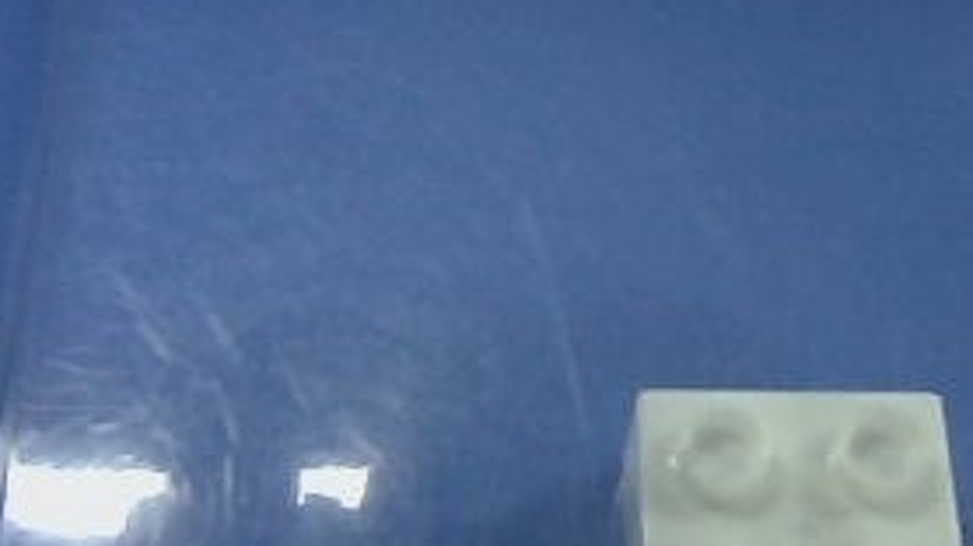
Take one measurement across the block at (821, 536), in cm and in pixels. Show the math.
Actual size ≈ 3.2 cm
Endpoints: (636, 541), (958, 533)
Apparent size = √((958 − 636)² + (541 − 533)²) = 322 px
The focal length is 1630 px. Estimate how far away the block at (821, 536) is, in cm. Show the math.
Depth = focal length × actual size / apparent size = 1630 × 3.2 / 322 = 16.2 cm
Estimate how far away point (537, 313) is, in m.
0.194
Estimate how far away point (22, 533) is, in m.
0.174
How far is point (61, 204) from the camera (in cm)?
19.5
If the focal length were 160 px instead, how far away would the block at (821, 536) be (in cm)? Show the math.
Depth = focal length × actual size / apparent size = 160 × 3.2 / 322 = 1.6 cm
